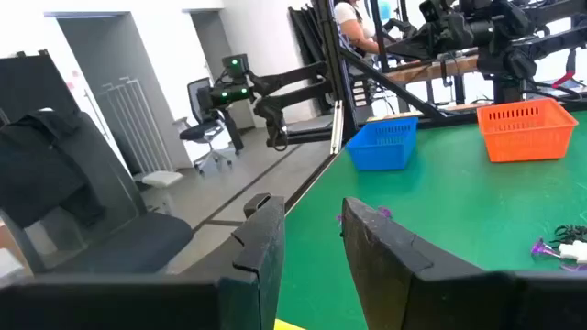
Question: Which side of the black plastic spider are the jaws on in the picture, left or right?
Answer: left

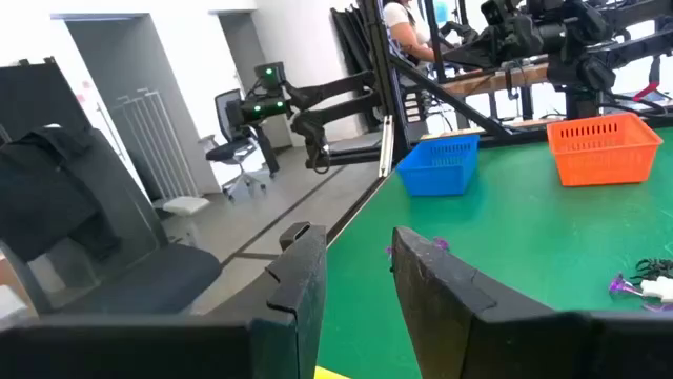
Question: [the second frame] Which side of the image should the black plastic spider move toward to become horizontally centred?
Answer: left

